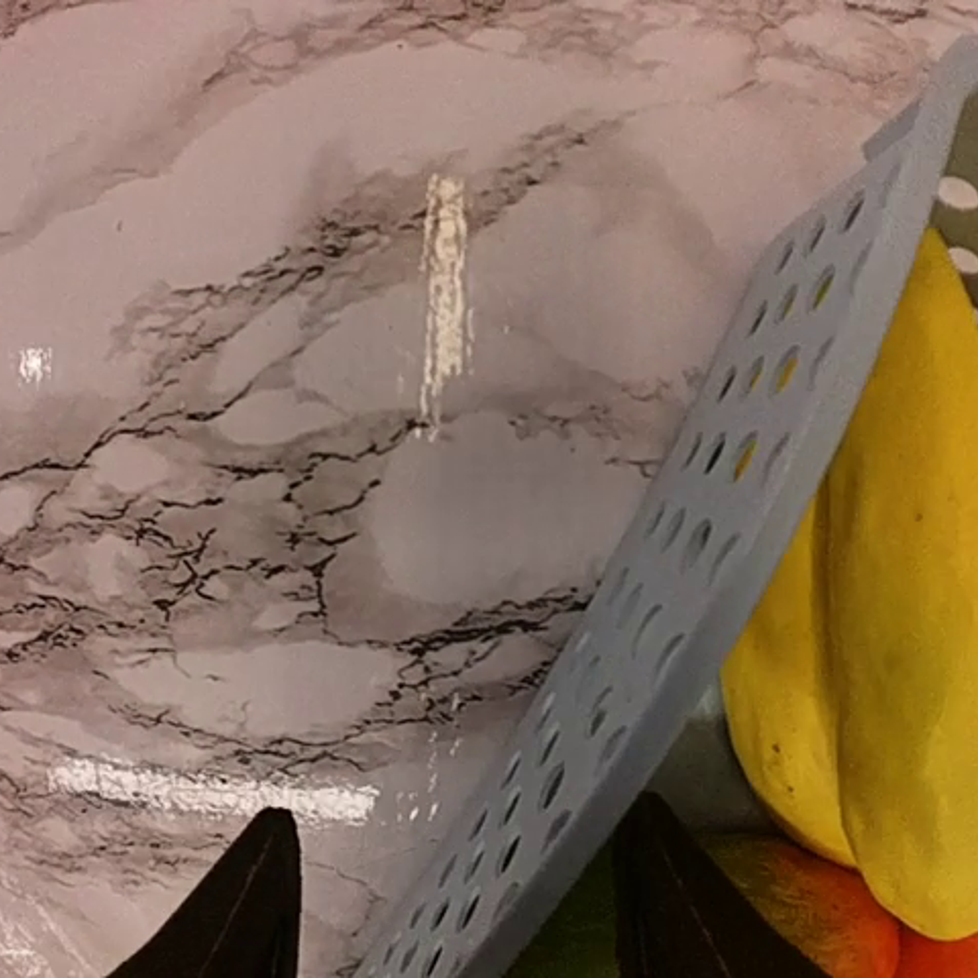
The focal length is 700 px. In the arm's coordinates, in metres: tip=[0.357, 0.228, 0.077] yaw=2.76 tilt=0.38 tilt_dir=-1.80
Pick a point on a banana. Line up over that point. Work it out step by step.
Banana: at (924, 612)
Going straight down, the gripper lands at: (462, 681)
Gap right in the picture: about 0.073 m
Gap up in the picture: about 0.031 m
Picture right, in the arm's axes = (cos(yaw), sin(yaw)) = (cos(2.76), sin(2.76)) = (-0.928, 0.372)
Picture up, in the arm's axes = (-sin(yaw), cos(yaw)) = (-0.372, -0.928)
Move = gap right * picture right + gap up * picture up = 0.073 * (-0.928, 0.372) + 0.031 * (-0.372, -0.928) = (-0.079, -0.002) m
New position = tip + move = (0.357, 0.228) + (-0.079, -0.002) = (0.278, 0.226) m
Length of the move = sqrt((-0.079)^2 + (-0.002)^2) = 0.079 m
Lined up before the move (within 0.02 m)? 0.079 >= 0.02, so no
